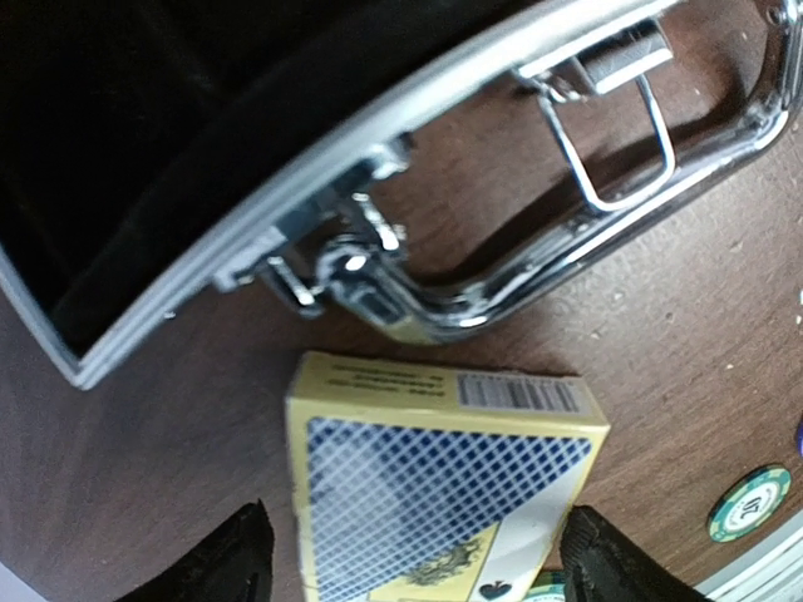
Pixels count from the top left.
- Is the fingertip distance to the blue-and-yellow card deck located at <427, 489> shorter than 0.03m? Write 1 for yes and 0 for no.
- 1
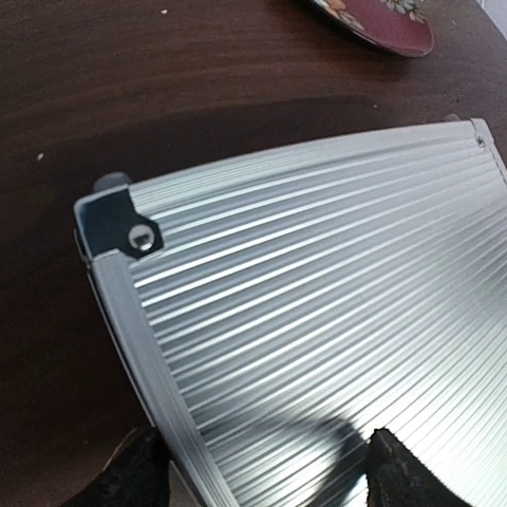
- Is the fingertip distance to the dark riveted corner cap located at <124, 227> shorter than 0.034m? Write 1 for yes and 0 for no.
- 0
